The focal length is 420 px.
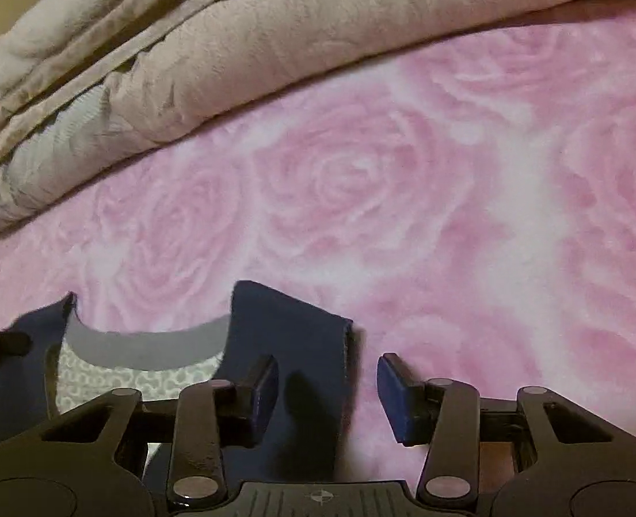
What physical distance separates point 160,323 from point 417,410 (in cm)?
16.7

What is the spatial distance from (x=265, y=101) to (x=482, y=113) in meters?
0.160

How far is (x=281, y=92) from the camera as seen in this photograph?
0.282 metres

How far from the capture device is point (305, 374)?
0.488ft

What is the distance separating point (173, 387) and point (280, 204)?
105 mm

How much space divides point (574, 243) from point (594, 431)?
0.083 meters

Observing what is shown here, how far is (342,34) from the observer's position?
23.5 cm

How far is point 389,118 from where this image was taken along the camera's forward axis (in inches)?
8.34

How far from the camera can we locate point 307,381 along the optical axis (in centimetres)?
14.7

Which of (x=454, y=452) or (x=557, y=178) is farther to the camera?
(x=557, y=178)

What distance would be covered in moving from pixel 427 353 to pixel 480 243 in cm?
4.5

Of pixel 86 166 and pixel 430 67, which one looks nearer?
pixel 430 67

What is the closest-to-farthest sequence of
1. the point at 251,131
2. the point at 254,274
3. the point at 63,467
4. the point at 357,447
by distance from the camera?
the point at 63,467
the point at 357,447
the point at 254,274
the point at 251,131

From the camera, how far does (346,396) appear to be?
0.143m

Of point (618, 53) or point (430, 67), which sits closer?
point (618, 53)

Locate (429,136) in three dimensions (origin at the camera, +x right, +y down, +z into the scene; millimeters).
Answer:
(52, -57, 191)

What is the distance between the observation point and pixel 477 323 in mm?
137

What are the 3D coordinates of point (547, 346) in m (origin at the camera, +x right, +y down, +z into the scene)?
(0.072, 0.028, 0.120)

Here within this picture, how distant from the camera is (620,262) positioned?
118 millimetres

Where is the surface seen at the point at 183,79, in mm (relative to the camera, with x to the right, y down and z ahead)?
(-97, -130, 282)

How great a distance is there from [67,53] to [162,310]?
0.269m

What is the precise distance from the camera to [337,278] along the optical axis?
6.95 inches

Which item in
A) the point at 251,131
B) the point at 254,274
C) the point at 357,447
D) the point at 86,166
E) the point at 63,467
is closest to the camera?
the point at 63,467
